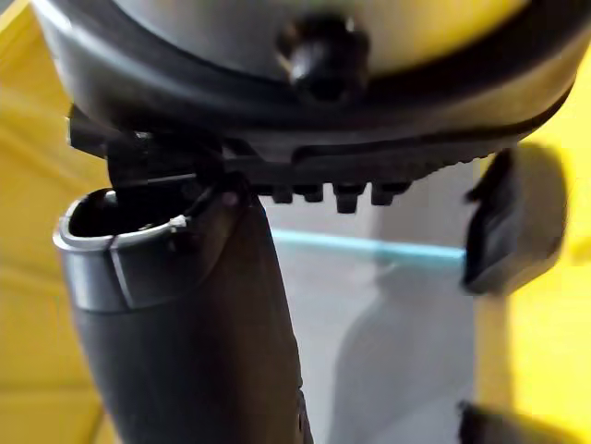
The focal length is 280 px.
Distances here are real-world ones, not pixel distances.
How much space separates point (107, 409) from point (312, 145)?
0.277 ft

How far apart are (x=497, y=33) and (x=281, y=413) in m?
0.101

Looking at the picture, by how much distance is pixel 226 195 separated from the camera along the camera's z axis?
0.220 ft

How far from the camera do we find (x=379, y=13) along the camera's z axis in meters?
0.044

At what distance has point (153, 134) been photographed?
0.197 feet

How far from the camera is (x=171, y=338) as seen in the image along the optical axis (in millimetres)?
61

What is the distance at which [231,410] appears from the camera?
7.2 centimetres

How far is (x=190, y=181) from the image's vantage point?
0.064 m

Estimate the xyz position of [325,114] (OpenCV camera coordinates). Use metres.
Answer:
(0.005, -0.022, 0.054)

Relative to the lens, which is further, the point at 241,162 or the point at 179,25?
the point at 241,162

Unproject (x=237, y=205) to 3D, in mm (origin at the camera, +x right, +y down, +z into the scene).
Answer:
(-16, -5, 69)

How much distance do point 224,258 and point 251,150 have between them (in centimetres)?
2.6

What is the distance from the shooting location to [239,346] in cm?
7.1

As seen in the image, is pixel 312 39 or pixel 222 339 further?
pixel 222 339

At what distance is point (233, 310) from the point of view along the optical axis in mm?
68

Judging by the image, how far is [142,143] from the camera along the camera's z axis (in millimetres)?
61

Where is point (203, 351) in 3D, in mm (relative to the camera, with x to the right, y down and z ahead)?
(-23, 29, 65)

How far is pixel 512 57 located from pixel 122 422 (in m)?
0.117

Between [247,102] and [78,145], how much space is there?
0.048 meters

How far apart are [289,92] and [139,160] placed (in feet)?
0.119
